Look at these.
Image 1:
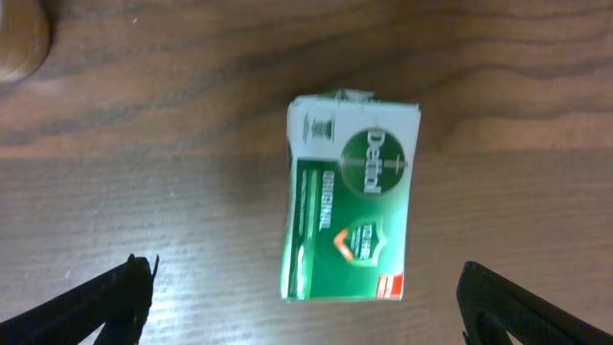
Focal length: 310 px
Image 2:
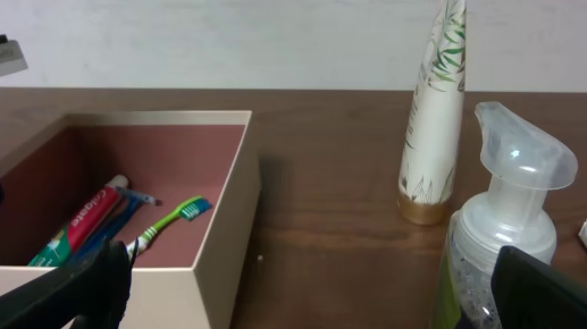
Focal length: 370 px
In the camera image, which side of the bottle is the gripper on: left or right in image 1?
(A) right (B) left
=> (A) right
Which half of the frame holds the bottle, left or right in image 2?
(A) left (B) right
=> (B) right
